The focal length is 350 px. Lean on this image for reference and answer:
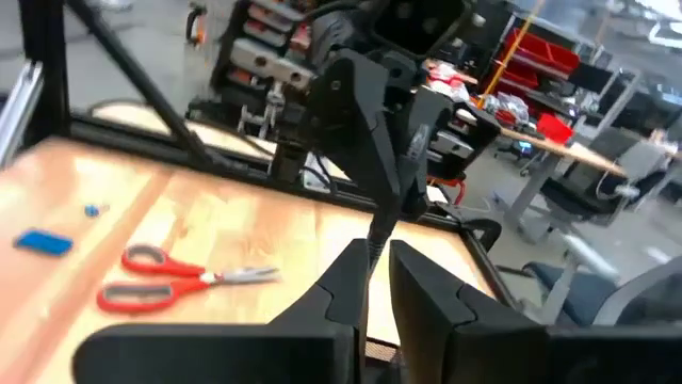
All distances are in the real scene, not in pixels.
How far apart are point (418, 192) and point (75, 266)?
0.377 meters

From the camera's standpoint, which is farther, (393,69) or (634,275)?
(634,275)

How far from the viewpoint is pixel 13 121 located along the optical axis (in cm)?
44.2

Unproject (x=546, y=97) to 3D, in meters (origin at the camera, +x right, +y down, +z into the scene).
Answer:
(2.551, -1.205, 4.288)

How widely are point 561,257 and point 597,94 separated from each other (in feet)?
8.215

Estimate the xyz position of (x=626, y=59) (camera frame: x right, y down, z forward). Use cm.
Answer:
(361.6, -171.7, 435.2)

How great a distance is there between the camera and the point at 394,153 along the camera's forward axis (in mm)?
170

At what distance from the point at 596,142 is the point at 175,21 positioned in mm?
5142

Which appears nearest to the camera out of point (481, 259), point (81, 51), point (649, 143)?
point (481, 259)

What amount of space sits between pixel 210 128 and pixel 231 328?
73.7cm

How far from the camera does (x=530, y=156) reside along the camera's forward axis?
14.205ft

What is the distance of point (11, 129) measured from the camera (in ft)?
1.444

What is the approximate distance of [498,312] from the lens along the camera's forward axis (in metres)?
0.061

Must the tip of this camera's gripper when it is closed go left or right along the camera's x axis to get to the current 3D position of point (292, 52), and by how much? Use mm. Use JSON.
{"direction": "left", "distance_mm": 40}

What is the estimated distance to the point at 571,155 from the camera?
2366 millimetres

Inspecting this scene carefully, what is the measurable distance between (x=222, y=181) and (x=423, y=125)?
45.4cm

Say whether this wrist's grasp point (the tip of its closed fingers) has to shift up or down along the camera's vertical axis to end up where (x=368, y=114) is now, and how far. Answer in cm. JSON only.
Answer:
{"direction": "up", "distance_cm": 5.8}

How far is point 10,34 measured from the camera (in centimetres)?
269.7

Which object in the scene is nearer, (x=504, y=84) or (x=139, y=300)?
(x=139, y=300)

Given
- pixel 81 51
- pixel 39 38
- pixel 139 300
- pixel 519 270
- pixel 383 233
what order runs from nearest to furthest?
pixel 383 233 → pixel 139 300 → pixel 39 38 → pixel 519 270 → pixel 81 51

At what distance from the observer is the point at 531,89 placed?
453.8 cm

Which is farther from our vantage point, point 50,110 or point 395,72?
point 50,110

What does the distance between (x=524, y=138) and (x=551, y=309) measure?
4.329ft

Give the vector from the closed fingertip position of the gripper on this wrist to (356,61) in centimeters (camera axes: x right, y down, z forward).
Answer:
(-0.4, -8.7, 6.9)

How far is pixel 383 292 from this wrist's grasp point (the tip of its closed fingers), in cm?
38.9

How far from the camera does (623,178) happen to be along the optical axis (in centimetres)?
267.0

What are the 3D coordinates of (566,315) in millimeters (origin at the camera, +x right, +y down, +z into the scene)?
(885, 481, 1351)
